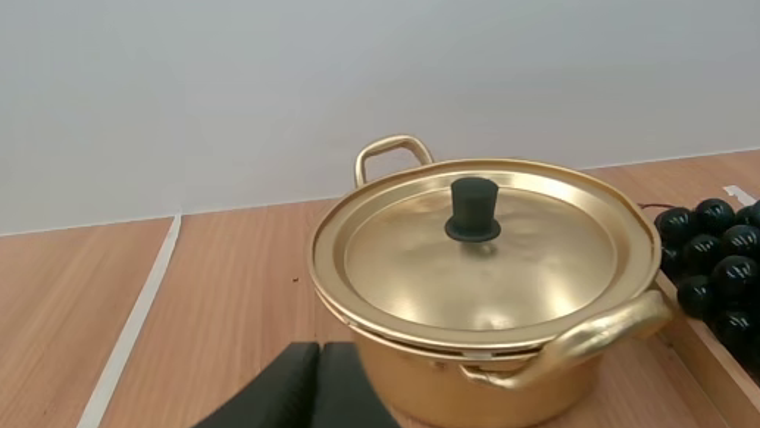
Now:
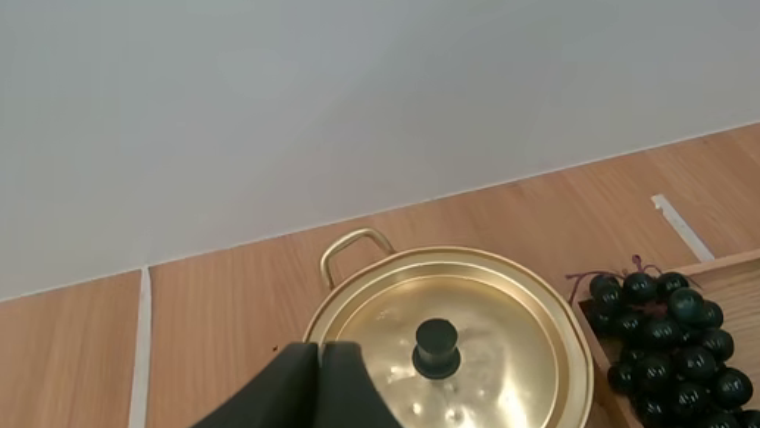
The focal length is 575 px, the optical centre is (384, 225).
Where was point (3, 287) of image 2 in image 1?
[38, 215]
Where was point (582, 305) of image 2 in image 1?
hidden
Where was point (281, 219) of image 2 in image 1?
[323, 180]
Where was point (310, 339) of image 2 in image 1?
[334, 217]
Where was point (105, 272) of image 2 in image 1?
[138, 215]
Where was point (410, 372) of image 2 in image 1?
[441, 239]
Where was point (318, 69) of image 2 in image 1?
[378, 3]
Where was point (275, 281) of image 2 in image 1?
[307, 232]
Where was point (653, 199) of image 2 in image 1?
[725, 188]
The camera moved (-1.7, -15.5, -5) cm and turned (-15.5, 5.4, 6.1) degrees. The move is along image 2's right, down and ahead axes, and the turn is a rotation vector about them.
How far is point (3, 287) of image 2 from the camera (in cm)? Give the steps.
In image 1: (38, 215)
Lens distortion: small
Corrected for the turn = (38, 215) rotated by (15.5, -5.4, -6.1) degrees = (-62, 94)
Shift in y = 94 − 287 = -193 px
Pixels from centre = 94 − 225 = -131 px
Depth = (focal length × move down − pixels from centre × move ahead) ÷ shift = (575 × (-15.5) − (-131) × (-5)) ÷ (-193) = (-8912.5 − 655) ÷ (-193) = -9567.5 ÷ (-193) = 49.6 cm
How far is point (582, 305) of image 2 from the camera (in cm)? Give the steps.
In image 1: hidden, so can't triangulate
Depth by eye ≈ 40.9 cm
